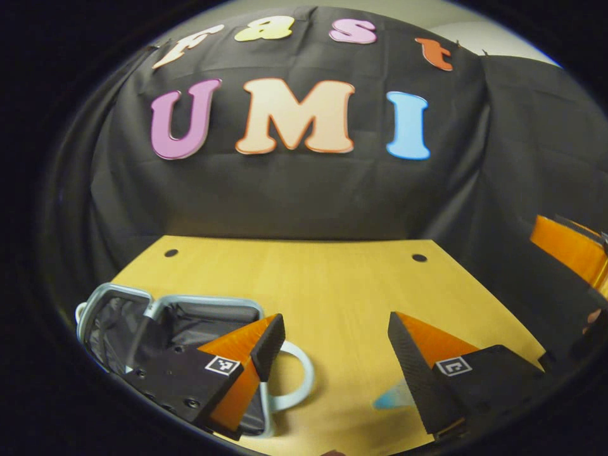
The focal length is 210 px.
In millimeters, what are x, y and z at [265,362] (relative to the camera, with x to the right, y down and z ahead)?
(-26, 84, 89)

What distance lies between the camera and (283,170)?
1.854 feet

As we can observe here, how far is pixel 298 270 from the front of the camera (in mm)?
505

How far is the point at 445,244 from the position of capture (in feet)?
2.173

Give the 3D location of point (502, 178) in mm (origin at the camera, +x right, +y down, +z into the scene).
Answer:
(666, -207, 421)

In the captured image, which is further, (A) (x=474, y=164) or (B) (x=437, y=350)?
(A) (x=474, y=164)

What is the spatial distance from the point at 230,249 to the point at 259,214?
0.157 m

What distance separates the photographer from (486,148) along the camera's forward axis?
472 millimetres

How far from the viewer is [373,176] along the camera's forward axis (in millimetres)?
566

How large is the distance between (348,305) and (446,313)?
0.755ft

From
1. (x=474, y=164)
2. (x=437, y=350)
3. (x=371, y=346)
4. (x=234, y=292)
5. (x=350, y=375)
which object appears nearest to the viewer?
(x=437, y=350)

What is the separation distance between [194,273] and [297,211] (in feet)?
1.205

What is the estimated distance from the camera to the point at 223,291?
421 mm

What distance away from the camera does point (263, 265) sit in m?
0.527

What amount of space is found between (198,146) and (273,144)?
24.4cm

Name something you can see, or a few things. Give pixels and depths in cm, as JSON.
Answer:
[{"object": "wooden table", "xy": [340, 279], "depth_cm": 46.7}, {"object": "loop handle", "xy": [308, 382], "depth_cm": 19.3}, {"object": "suitcase", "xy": [206, 303], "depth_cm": 30.1}]

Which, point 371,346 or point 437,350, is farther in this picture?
point 371,346

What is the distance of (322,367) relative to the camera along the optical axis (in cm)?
24.5
